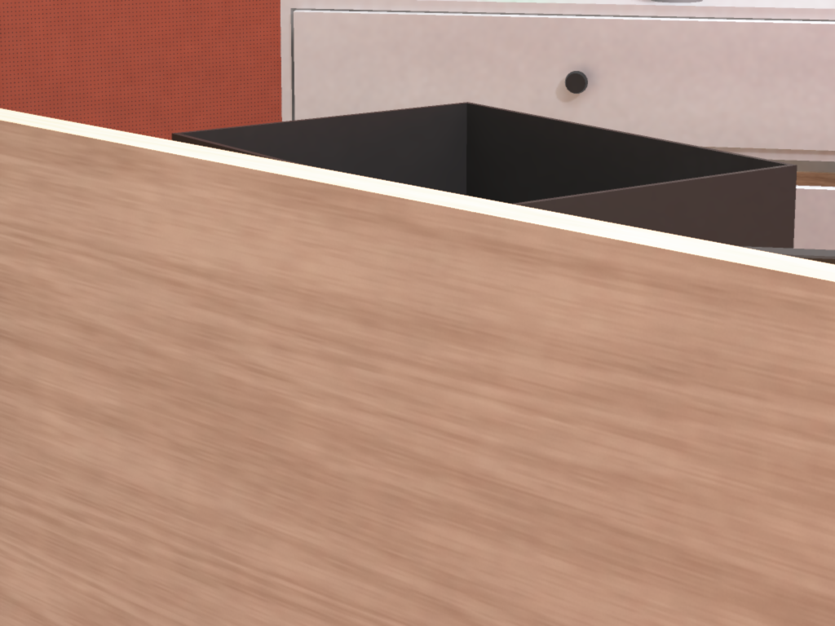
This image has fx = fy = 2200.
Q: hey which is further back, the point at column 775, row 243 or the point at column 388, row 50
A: The point at column 388, row 50
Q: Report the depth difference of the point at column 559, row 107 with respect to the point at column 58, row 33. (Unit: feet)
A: -5.4 feet
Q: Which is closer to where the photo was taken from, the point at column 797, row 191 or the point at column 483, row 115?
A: The point at column 483, row 115
